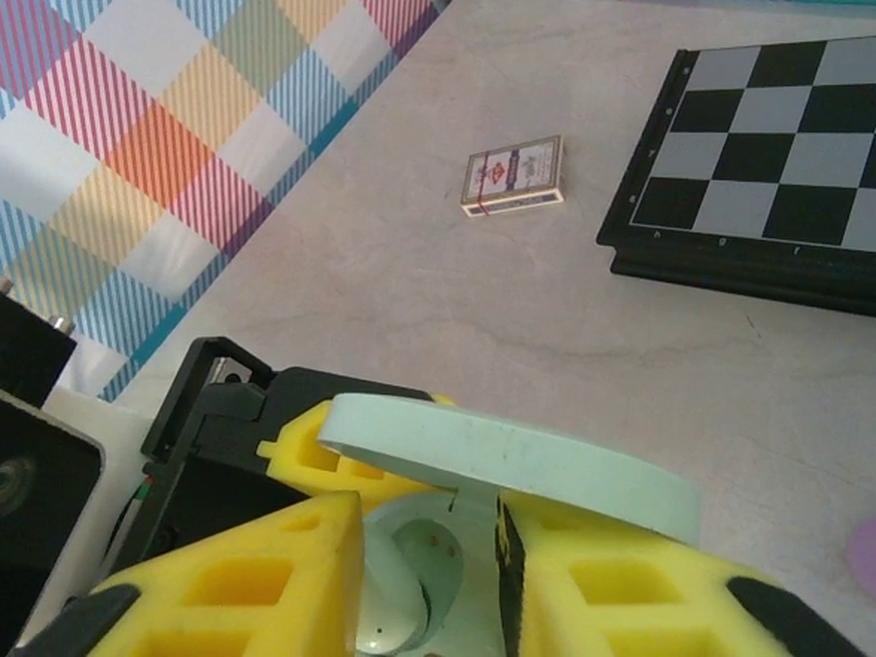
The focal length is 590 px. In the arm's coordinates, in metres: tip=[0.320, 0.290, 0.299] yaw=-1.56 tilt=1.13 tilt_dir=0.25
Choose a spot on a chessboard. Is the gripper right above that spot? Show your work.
Chessboard: at (763, 186)
Going straight down, the gripper lands at: (470, 543)
Offset right in the picture ≈ 0.115 m
Offset up in the picture ≈ 0.241 m
Picture right, in the arm's axes = (cos(yaw), sin(yaw)) = (cos(-1.56), sin(-1.56)) = (0.011, -1.000)
Picture up, in the arm's axes = (-sin(yaw), cos(yaw)) = (1.000, 0.011)
Move = offset right · picture right + offset up · picture up = 0.115 · (0.011, -1.000) + 0.241 · (1.000, 0.011) = (0.242, -0.112) m
Target = tip + move = (0.320, 0.290) + (0.242, -0.112) = (0.562, 0.178) m
Length of the move = √(0.242² + (-0.112)²) = 0.267 m
Lined up (within 0.02 m)? 0.267 ≥ 0.02, so no
